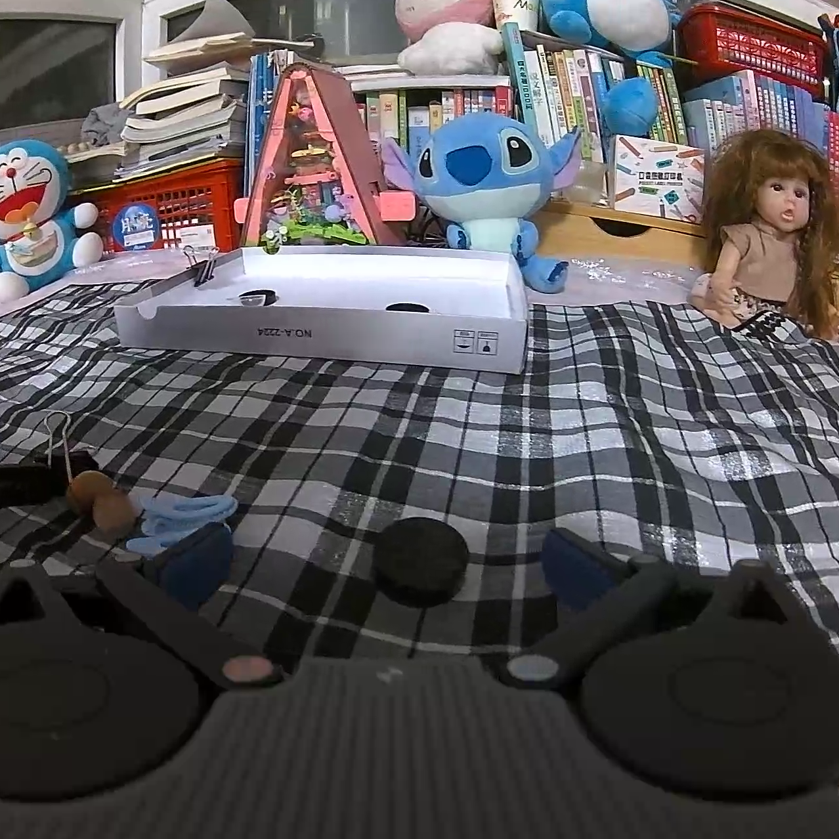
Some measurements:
**Question:** Laying a cloth over one half of the frame, right or left, which half leaves the doll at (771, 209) covered?
**Answer:** right

**Question:** Suppose the right side of the image were blacked out. Would the doll be hidden?
**Answer:** yes

**Question:** In a NumPy image array indexed as img[row, col] with row 0 at the top, is the row index of the black disc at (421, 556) larger than that of the doll?
**Answer:** yes

**Question:** If the camera focused exactly on the doll, would the black disc be blurred because it lies behind the focus or in front of the focus?
**Answer:** in front of the focus

**Question:** Rebuilding this photo as paper cutout layers, should the doll be placed in front of the black disc?
**Answer:** no

